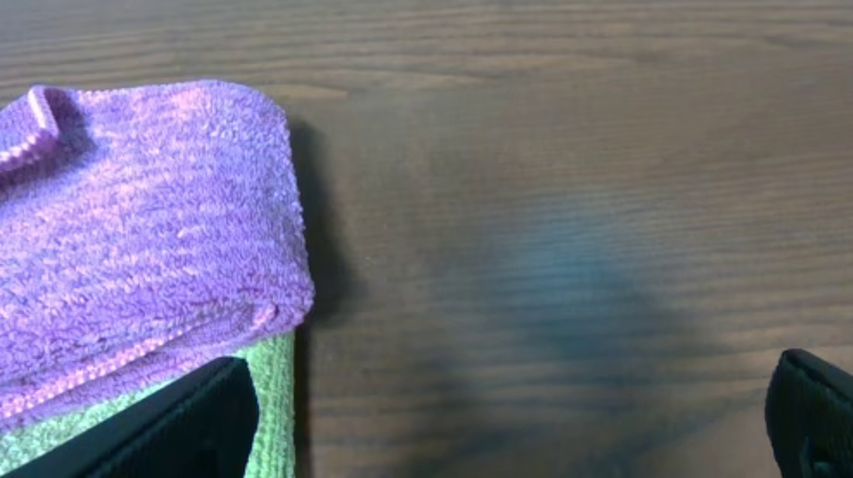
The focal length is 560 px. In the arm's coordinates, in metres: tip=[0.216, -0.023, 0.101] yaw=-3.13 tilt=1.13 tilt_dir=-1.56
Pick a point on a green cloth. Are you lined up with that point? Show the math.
Green cloth: at (23, 440)
Where the gripper would land, going straight down: below the image
Error right in the image ≈ -0.141 m
Error up in the image ≈ 0.010 m
Image right, in the arm's axes = (cos(yaw), sin(yaw)) = (cos(-3.13), sin(-3.13)) = (-1.000, -0.012)
Image up, in the arm's axes = (-sin(yaw), cos(yaw)) = (0.012, -1.000)
Move = error right × image right + error up × image up = -0.141 × (-1.000, -0.012) + 0.010 × (0.012, -1.000) = (0.141, -0.008) m
Target = tip + move = (0.216, -0.023) + (0.141, -0.008) = (0.357, -0.031) m
Length of the move = √(0.141² + (-0.008)²) = 0.141 m
Lined up (within 0.02 m)? 0.141 ≥ 0.02, so no
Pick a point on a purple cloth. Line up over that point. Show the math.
Purple cloth: at (126, 268)
Where the gripper would land, going straight down: below the image
Error right in the image ≈ -0.109 m
Error up in the image ≈ 0.049 m
Image right, in the arm's axes = (cos(yaw), sin(yaw)) = (cos(-3.13), sin(-3.13)) = (-1.000, -0.012)
Image up, in the arm's axes = (-sin(yaw), cos(yaw)) = (0.012, -1.000)
Move = error right × image right + error up × image up = -0.109 × (-1.000, -0.012) + 0.049 × (0.012, -1.000) = (0.110, -0.048) m
Target = tip + move = (0.216, -0.023) + (0.110, -0.048) = (0.326, -0.071) m
Length of the move = √(0.110² + (-0.048)²) = 0.120 m
Lined up already (within 0.02 m)? 0.120 ≥ 0.02, so no
